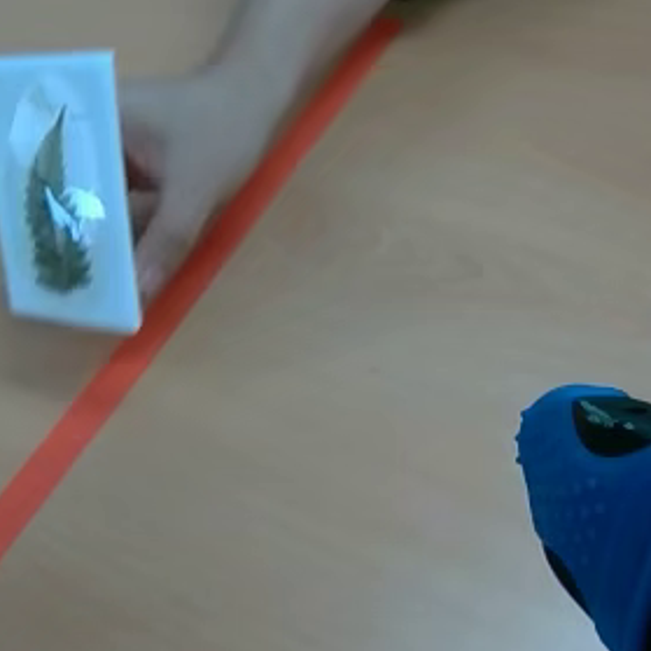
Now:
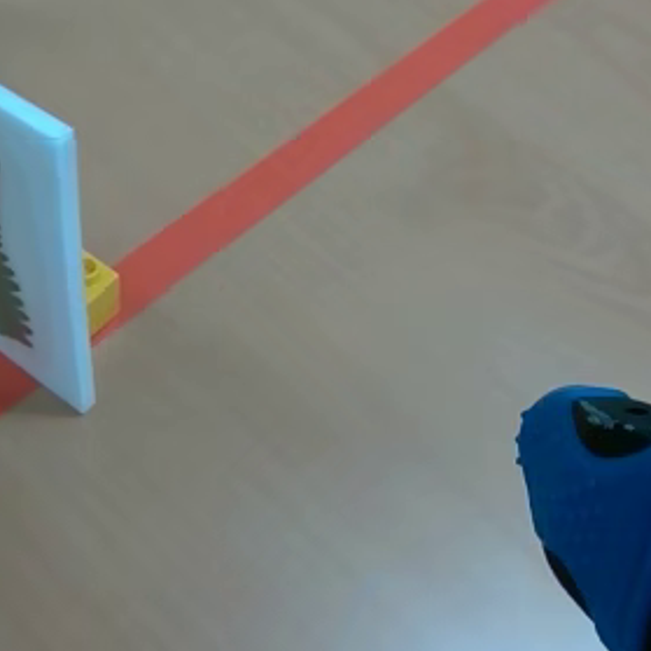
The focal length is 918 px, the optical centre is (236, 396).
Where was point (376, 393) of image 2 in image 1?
[296, 415]
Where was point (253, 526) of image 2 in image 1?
[232, 533]
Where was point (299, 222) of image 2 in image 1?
[208, 317]
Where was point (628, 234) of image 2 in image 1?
[453, 244]
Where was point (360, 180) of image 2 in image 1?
[244, 274]
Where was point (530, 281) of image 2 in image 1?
[389, 301]
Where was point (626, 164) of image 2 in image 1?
[438, 196]
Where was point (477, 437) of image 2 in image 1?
[378, 421]
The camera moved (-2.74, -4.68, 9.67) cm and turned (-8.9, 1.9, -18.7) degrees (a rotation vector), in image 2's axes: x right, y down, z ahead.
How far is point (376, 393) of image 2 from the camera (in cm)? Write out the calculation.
Match in image 1: (296, 415)
Lens distortion: small
With the camera's turn undone = (296, 415) rotated by (8.9, -1.9, 18.7) degrees = (280, 288)
Parallax in y = 288 - 393 = -105 px
Pixels from centre = 288 - 396 = -108 px
Depth = (focal length × move down - pixels from centre × move ahead) / parallax = (918 × (-4.68) - (-108) × 9.67) / (-105) = (-4296.24 - (-1044.36)) / (-105) = -3251.88 / (-105) = 31.0 cm
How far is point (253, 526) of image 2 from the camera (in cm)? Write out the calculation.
Match in image 1: (232, 533)
Lens distortion: small
With the camera's turn undone = (232, 533) rotated by (8.9, -1.9, 18.7) degrees = (182, 379)
Parallax in y = 379 - 526 = -147 px
Pixels from centre = 379 - 396 = -17 px
Depth = (focal length × move down - pixels from centre × move ahead) / parallax = (918 × (-4.68) - (-17) × 9.67) / (-147) = (-4296.24 - (-164.39)) / (-147) = -4131.85 / (-147) = 28.1 cm
